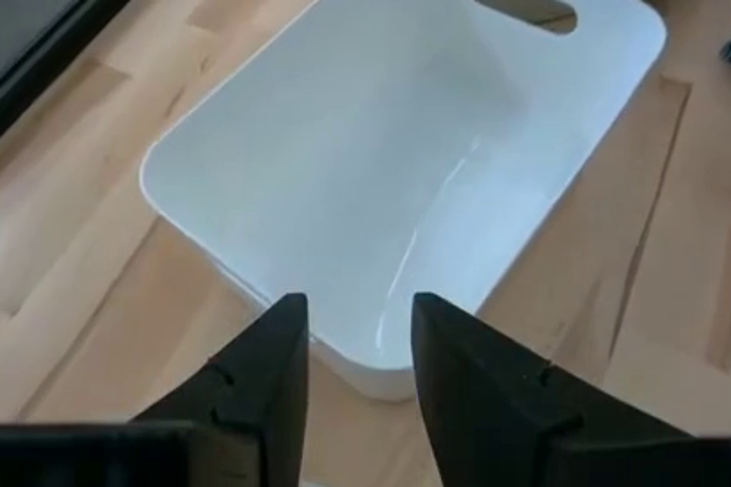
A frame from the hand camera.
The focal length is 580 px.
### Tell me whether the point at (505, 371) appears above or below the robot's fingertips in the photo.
below

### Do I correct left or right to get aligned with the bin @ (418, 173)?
right

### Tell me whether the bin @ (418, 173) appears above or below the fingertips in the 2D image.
above

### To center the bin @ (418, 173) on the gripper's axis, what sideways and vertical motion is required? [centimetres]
right by 4.8, down by 2.8

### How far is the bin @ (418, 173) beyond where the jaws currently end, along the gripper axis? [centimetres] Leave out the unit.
20.0

